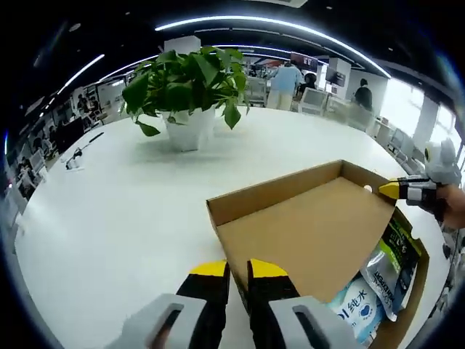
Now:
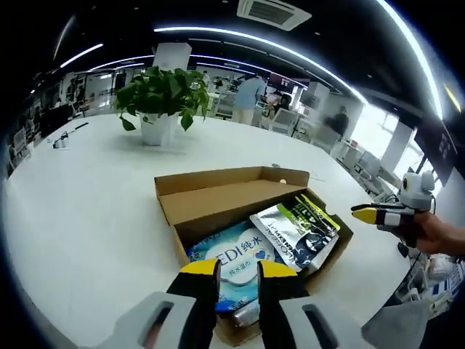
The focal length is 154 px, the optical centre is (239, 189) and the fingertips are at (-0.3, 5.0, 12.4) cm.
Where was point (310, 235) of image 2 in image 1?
[402, 271]
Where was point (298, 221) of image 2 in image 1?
[395, 257]
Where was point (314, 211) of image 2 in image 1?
[404, 238]
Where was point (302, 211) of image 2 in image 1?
[396, 241]
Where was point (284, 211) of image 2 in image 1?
[384, 248]
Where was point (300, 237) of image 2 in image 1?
[397, 276]
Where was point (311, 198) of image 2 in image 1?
[399, 220]
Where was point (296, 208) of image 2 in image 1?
[392, 239]
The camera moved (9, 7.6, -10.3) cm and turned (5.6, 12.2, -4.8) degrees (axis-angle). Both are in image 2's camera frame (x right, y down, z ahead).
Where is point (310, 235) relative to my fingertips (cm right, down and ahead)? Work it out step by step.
Match in image 1: (402, 271)
Lens distortion: too large to triangulate
Estimated depth ≈ 23.7 cm
Right of the camera ≈ 12.3 cm
Down from the camera ≈ 8.1 cm
From the fingertips = (right, down, depth) - fingertips = (12.3, 8.1, 23.7) - (-0.3, 5.0, 12.4) = (12.6, 3.1, 11.3) cm
Between the fingers? no
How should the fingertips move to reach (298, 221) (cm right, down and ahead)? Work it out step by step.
Match in image 1: (395, 257)
Lens distortion: too large to triangulate
Estimated depth ≈ 25.5 cm
Right of the camera ≈ 10.5 cm
Down from the camera ≈ 5.7 cm
From the fingertips = (right, down, depth) - fingertips = (10.5, 5.7, 25.5) - (-0.3, 5.0, 12.4) = (10.8, 0.7, 13.1) cm
Between the fingers? no
